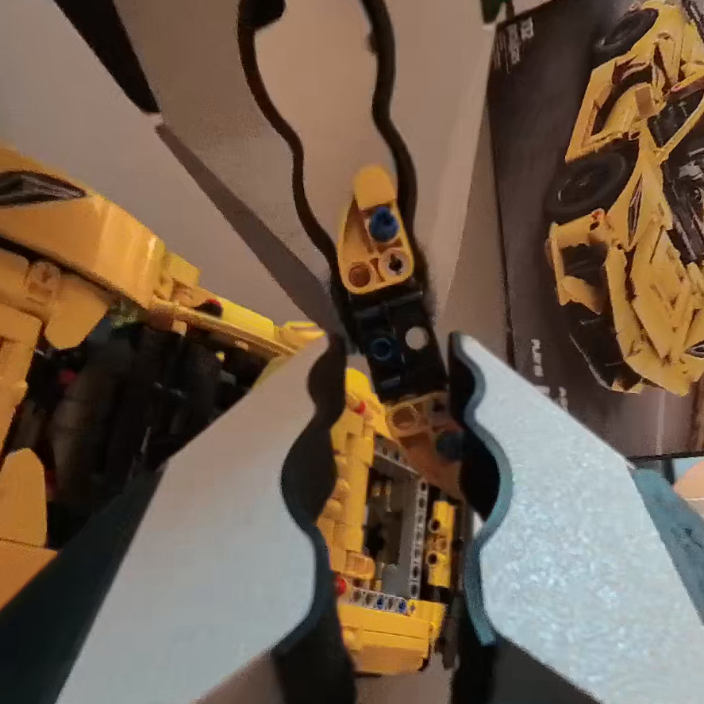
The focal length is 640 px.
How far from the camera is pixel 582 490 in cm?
8.7

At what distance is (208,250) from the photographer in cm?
29.0

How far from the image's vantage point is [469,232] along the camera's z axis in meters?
0.499

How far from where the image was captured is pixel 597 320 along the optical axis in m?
0.478

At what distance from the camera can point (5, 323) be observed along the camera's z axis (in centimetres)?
17.0

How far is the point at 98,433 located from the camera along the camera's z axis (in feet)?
0.601

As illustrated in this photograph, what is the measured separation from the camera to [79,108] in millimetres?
256

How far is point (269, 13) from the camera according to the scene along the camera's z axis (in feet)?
0.498

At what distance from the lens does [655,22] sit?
48.8 centimetres

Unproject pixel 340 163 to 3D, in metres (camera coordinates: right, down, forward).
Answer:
(-0.002, -0.104, 0.381)
